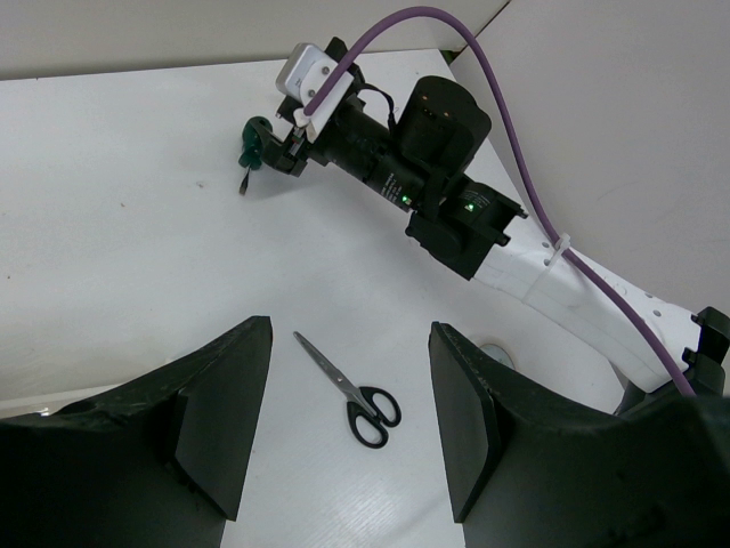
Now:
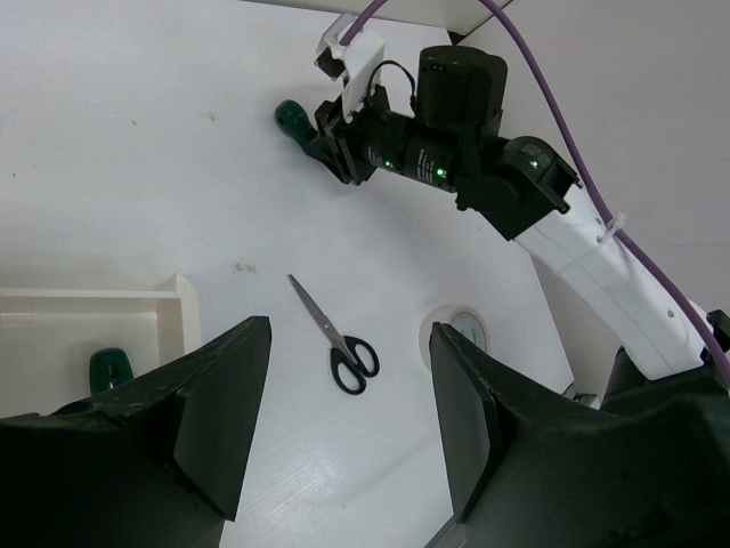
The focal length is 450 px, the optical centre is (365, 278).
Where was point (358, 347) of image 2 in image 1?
[376, 397]
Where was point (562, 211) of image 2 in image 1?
moved
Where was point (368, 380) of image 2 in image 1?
[390, 431]
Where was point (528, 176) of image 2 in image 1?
moved
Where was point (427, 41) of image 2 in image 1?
[420, 69]
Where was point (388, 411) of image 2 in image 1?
[416, 460]
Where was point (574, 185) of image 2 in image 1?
moved
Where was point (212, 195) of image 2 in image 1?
[207, 264]
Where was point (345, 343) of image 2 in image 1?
[361, 394]
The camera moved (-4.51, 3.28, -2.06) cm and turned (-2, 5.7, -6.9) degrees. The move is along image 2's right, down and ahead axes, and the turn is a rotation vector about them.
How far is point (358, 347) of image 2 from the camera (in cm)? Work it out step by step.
Same point in image 1: (376, 397)
Lens distortion: small
With the camera's turn undone = (376, 397) rotated by (2, -5.7, 6.9) degrees = (318, 379)
Disparity in x = 318 − 358 = -40 px
Pixels from centre = 318 − 365 = -47 px
Depth = (focal length × move right − pixels from centre × move ahead) ÷ disparity = (450 × (-4.51) − (-47) × (-2.06)) ÷ (-40) = (-2029.5 − 96.82) ÷ (-40) = -2126.32 ÷ (-40) = 53.2 cm
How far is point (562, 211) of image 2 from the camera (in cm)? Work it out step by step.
Same point in image 1: it moved, so can't triangulate
Depth by eye ≈ 36.3 cm
